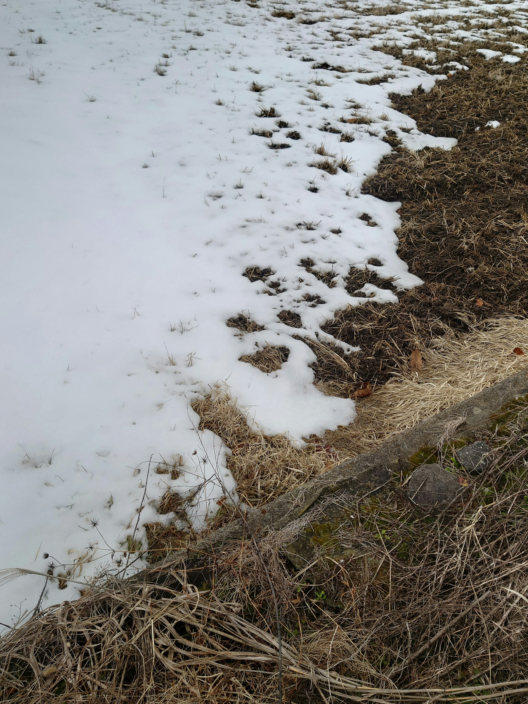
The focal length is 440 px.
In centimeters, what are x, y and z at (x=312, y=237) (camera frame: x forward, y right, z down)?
(377, 42, -100)

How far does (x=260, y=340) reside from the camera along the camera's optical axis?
3095 millimetres

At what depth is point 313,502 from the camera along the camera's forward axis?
1.97m

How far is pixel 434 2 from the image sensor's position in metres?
8.24

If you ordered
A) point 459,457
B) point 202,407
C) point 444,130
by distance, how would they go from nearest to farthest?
1. point 459,457
2. point 202,407
3. point 444,130

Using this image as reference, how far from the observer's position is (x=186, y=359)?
2.91 meters

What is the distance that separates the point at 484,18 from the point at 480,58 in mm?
2227

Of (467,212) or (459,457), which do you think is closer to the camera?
(459,457)

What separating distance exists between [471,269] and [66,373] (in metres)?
3.08

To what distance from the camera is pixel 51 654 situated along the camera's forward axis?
157 centimetres

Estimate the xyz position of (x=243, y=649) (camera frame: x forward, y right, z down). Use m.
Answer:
(1.53, -0.07, 1.00)

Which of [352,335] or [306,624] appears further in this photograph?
[352,335]

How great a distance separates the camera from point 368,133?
16.1ft

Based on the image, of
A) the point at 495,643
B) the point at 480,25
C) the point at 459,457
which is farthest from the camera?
the point at 480,25

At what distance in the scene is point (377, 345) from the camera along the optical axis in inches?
121

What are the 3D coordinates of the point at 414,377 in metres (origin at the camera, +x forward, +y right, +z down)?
(2.91, 1.00, 0.17)

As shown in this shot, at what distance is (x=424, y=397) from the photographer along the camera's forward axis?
2.72m

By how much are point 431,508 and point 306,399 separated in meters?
1.18

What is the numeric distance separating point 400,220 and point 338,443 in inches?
94.6

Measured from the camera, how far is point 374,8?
312 inches

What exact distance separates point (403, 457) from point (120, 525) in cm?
140

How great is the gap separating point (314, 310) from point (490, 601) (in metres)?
2.18

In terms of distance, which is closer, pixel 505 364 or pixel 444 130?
pixel 505 364
